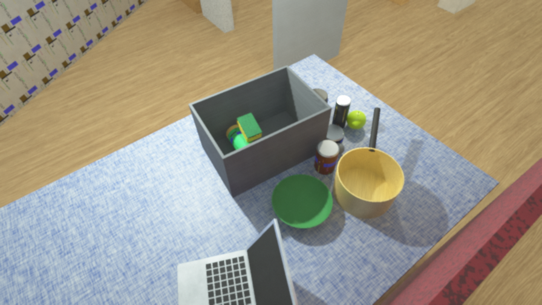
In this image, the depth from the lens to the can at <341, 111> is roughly 111 cm.
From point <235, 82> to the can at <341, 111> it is 151 cm.
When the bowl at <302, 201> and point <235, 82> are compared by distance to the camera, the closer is the bowl at <302, 201>.
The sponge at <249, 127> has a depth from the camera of 106 cm.
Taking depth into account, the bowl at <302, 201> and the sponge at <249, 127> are 31 cm apart.
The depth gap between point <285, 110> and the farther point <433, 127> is 86 cm.
